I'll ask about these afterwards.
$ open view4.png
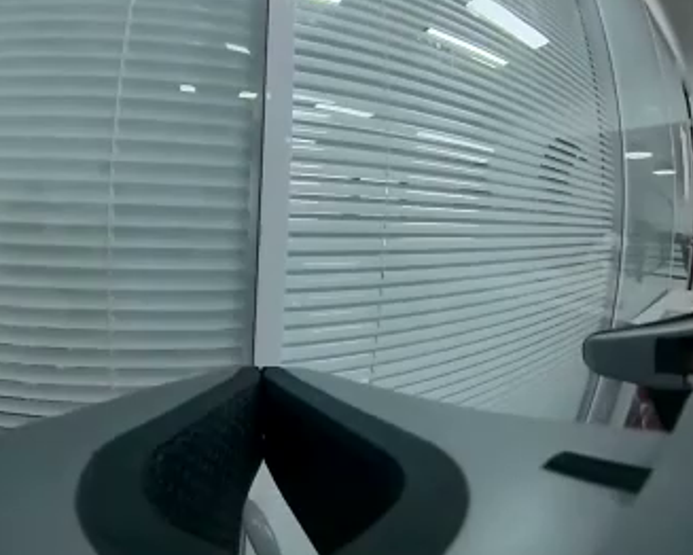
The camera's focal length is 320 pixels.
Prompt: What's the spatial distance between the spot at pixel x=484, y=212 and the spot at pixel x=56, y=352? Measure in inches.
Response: 21.5 inches

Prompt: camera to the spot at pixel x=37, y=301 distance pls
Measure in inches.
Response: 8.2 inches

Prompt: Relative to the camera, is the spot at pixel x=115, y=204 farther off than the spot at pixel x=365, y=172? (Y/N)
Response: N

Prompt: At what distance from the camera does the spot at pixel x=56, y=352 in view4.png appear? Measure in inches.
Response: 8.8 inches

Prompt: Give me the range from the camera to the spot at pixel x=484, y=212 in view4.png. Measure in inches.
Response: 18.1 inches

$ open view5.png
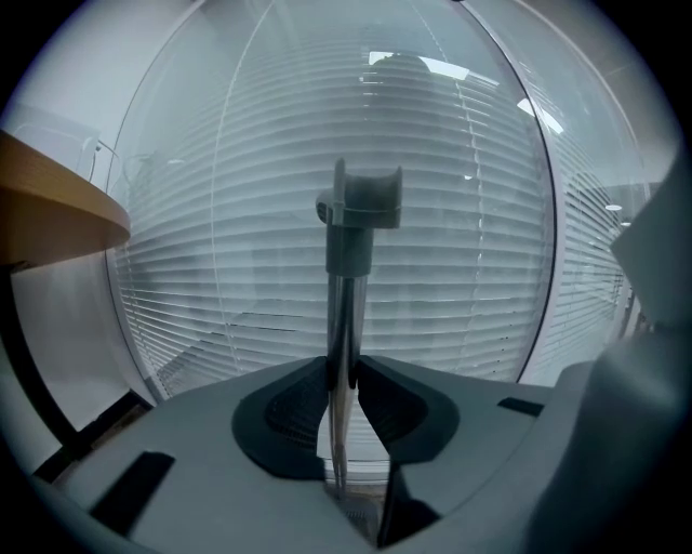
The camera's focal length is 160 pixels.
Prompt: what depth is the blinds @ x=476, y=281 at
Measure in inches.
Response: 7.1 inches

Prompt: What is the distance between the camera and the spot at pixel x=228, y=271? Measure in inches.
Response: 7.6 inches

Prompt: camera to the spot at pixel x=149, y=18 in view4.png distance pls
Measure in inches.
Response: 7.9 inches

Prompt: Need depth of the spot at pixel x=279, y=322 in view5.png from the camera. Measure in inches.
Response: 8.0 inches

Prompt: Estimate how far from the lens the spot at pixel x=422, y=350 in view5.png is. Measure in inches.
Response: 8.0 inches

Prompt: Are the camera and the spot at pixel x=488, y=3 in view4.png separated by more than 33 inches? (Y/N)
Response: N

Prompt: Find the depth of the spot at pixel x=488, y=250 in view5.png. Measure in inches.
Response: 6.8 inches

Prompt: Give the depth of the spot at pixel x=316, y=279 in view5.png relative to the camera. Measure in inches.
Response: 7.4 inches

